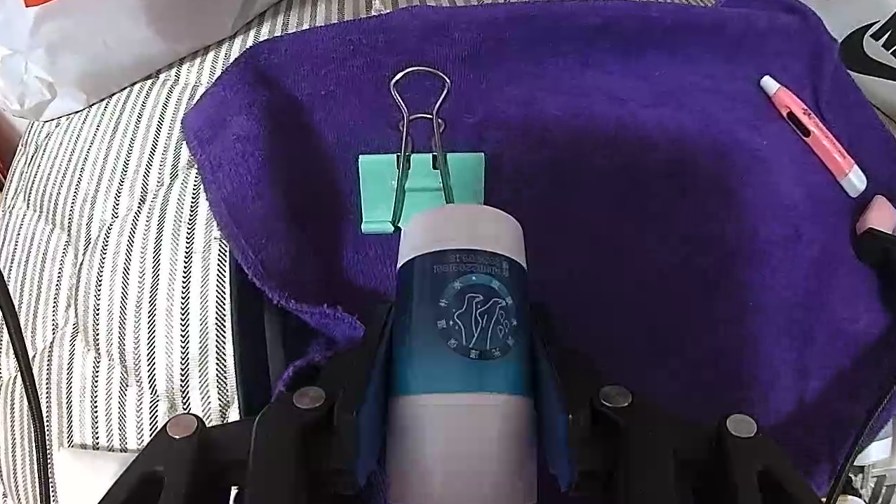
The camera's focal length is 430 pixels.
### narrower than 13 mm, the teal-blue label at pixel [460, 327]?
no

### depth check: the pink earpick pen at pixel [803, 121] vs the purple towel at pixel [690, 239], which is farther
the pink earpick pen

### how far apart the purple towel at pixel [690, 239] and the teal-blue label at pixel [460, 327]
107 mm

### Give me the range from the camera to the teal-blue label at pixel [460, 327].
92 mm

